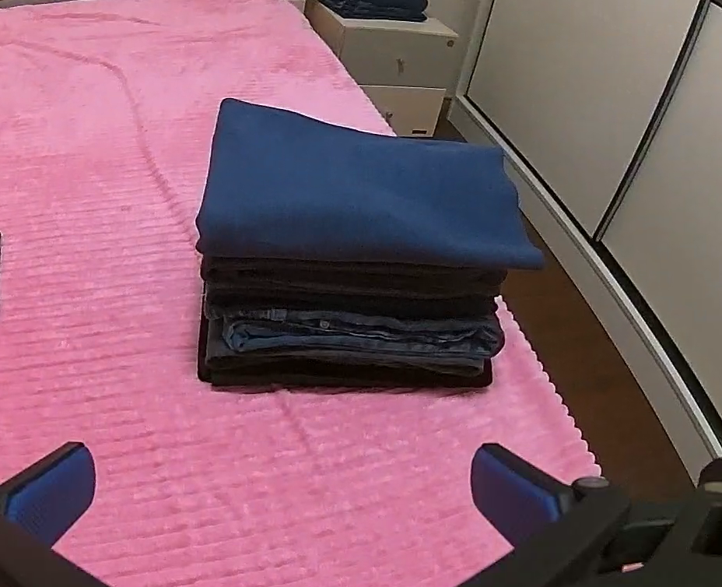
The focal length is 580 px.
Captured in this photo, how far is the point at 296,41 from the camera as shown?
56.69 inches

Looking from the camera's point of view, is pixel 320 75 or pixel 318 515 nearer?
pixel 318 515

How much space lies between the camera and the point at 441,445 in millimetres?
661

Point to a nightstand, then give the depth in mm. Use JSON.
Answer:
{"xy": [395, 53], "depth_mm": 1828}

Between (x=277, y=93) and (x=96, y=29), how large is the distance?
1.997 feet

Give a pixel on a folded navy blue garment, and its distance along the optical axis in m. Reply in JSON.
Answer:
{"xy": [364, 185], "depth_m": 0.593}

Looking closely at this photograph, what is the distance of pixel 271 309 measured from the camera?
60.1 centimetres

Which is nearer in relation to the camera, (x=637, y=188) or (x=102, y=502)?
(x=102, y=502)

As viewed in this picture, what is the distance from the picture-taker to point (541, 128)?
1980mm

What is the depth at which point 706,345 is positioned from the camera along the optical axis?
4.489ft

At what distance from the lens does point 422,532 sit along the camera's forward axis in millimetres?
581

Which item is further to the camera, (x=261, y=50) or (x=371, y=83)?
(x=371, y=83)

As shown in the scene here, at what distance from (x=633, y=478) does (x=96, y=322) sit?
50.71 inches

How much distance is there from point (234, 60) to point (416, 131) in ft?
3.15

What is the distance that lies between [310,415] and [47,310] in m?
0.38

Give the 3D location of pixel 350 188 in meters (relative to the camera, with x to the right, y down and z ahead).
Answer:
(-0.010, -0.108, 0.584)

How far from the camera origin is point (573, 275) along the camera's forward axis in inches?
71.55

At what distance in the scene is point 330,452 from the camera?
0.63 m

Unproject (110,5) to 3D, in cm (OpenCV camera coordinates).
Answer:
(-72.9, -88.8, 145.9)
